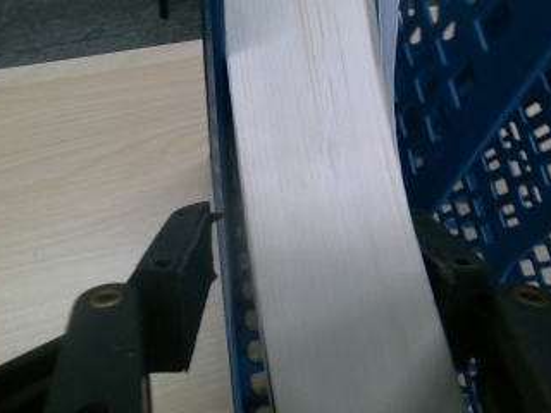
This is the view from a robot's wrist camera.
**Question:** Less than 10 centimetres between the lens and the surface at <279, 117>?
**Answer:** Yes.

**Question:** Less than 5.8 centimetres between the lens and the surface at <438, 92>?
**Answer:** No.

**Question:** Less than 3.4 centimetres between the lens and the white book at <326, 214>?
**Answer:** No.

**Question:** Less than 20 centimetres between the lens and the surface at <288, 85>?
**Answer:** Yes.

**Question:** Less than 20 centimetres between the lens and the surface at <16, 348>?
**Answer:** No.

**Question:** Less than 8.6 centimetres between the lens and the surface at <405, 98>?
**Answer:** No.

